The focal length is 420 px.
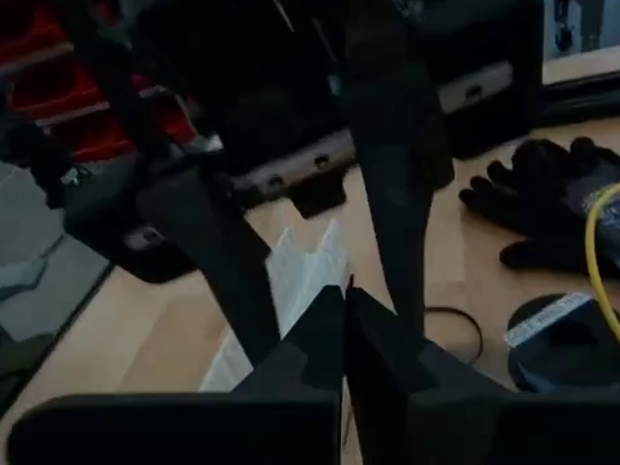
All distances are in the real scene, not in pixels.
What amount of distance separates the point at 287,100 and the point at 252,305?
8.0 cm

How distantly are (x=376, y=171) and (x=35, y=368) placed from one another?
453 mm

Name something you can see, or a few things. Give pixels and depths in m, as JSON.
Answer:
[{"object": "tape roll", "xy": [572, 341], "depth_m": 0.251}, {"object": "black glove", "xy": [559, 194], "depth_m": 0.356}]

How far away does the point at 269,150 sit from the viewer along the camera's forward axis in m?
0.167

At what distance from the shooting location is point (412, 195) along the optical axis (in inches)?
5.32

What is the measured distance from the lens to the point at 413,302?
123 mm

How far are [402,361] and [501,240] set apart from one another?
343 mm

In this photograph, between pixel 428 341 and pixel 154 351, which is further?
pixel 154 351

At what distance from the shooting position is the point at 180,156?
0.526ft

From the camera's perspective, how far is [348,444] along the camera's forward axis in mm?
277

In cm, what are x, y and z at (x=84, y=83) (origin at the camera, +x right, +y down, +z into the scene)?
(-114.9, -76.0, 210.5)

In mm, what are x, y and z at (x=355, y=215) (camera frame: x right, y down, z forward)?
(51, -19, 468)

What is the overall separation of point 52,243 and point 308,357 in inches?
102.26

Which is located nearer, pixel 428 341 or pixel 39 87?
pixel 428 341

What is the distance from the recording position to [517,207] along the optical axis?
37.0 centimetres

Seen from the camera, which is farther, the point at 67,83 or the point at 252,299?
the point at 67,83

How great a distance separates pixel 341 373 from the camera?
0.212 feet

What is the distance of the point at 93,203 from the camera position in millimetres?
165
